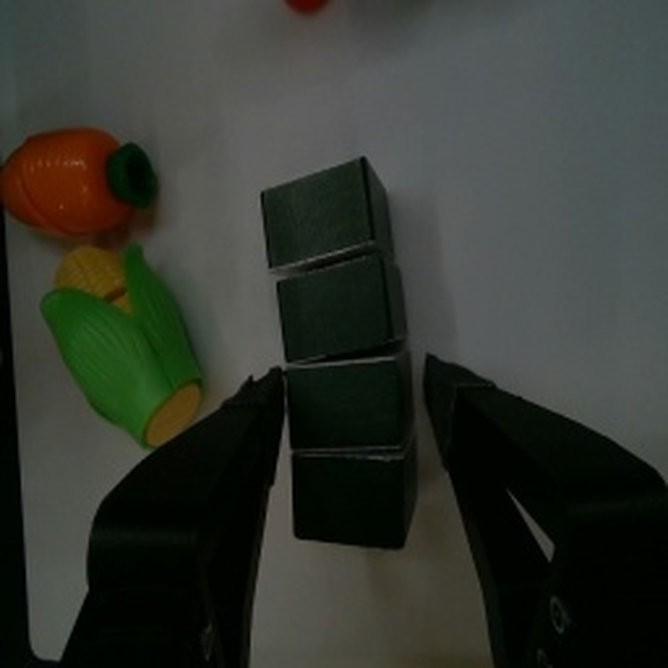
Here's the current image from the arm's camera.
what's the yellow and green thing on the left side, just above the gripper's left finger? it's a toy corn cob with green husks.
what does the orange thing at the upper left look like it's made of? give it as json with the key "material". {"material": "plastic"}
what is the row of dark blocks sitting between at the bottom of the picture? the lower part of the row is between the two black gripper fingers.
depth of the point located at [562, 210] 128 mm
What distance is the spot at [319, 551] from the camera at? 156 mm
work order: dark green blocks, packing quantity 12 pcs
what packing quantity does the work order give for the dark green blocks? the work order gives a packing quantity of 12 pcs.
